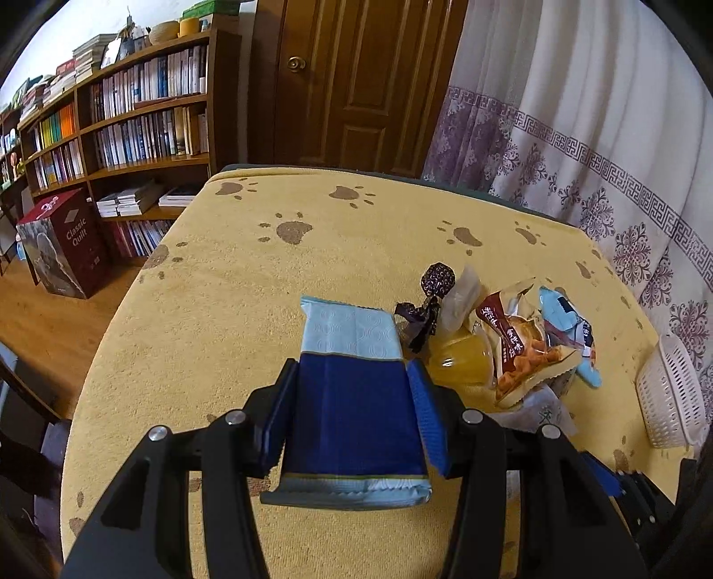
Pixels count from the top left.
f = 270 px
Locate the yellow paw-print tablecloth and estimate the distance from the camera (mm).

(223, 312), 211 mm

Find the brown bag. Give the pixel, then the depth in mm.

(522, 343), 156 mm

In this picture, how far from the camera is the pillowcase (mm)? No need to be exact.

not in view

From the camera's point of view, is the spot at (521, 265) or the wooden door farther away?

the wooden door

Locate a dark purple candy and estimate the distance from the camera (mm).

(435, 285), 229 mm

